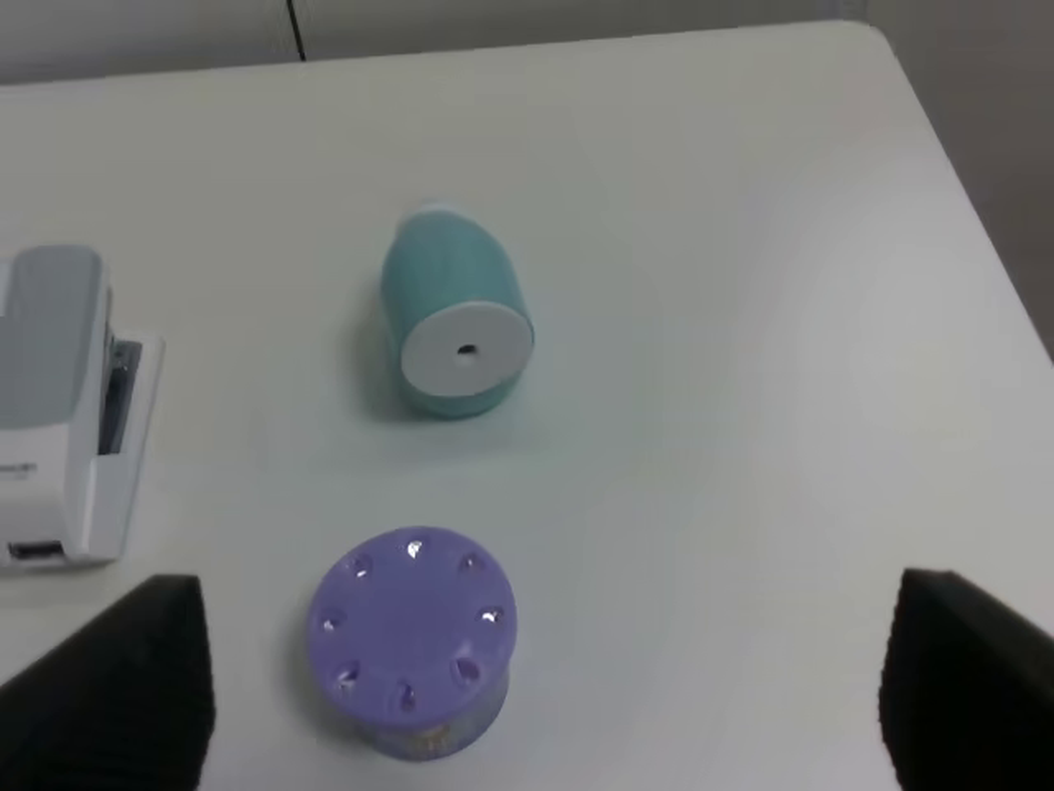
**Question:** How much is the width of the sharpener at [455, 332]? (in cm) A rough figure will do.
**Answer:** 6 cm

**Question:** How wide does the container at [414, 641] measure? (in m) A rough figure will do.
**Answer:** 0.07 m

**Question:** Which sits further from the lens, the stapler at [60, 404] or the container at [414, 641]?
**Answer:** The stapler

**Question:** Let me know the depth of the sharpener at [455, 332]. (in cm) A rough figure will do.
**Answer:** 42 cm

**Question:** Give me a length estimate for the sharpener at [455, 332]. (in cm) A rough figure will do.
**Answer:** 10 cm

